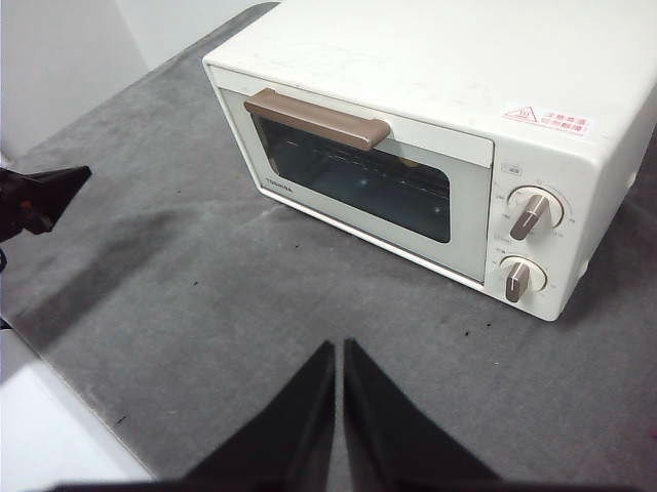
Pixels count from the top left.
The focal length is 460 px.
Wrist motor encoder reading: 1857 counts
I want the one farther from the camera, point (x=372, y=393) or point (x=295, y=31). Point (x=295, y=31)
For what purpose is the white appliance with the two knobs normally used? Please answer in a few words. Toasting, baking or heating food.
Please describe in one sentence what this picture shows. A white Toshiba toaster oven with a brown handle and two control knobs stands on a dark grey surface, with dark gripper parts visible at the bottom and another dark pointed object at the left.
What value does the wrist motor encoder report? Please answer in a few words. 1857 counts.
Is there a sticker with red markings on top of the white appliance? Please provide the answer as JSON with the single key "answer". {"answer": "yes"}
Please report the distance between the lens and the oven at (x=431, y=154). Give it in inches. ~13.4 inches
